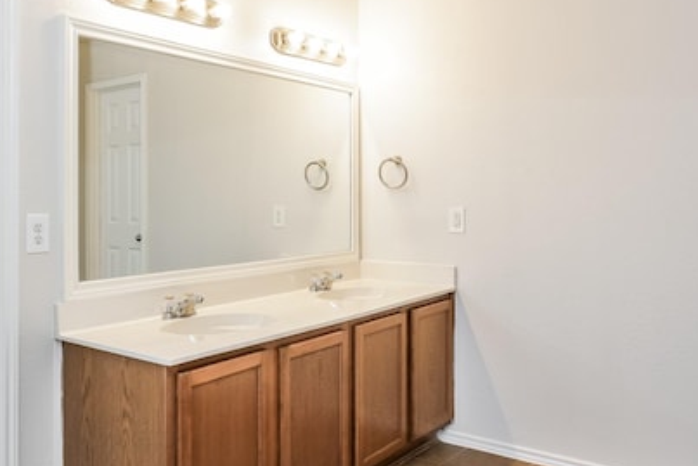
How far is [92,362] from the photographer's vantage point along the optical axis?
6.59ft

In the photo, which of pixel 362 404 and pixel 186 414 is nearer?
pixel 186 414

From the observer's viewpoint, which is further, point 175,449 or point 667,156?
point 667,156

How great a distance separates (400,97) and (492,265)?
0.93 meters

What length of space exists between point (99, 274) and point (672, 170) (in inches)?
86.9

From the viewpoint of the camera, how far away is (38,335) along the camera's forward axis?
6.67ft

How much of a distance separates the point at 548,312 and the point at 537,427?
0.51m

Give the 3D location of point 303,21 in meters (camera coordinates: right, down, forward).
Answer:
(-0.21, -1.00, 3.13)

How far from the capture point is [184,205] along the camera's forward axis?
2542 mm

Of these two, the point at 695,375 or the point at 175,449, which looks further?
the point at 695,375

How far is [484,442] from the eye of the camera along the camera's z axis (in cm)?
326

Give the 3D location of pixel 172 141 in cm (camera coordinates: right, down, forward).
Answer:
(-68, -35, 251)

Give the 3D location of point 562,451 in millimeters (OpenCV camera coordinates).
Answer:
(908, 938, 3073)

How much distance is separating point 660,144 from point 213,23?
182cm

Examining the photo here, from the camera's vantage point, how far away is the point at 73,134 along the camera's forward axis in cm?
208

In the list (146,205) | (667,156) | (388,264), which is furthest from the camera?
(388,264)

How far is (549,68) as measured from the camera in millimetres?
2997

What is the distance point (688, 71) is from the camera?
8.96 feet

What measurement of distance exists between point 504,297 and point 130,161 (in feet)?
5.84

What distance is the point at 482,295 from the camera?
3224mm

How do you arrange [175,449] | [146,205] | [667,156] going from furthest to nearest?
[667,156], [146,205], [175,449]

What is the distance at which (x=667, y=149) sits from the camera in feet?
9.14

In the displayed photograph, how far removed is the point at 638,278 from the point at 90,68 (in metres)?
2.26
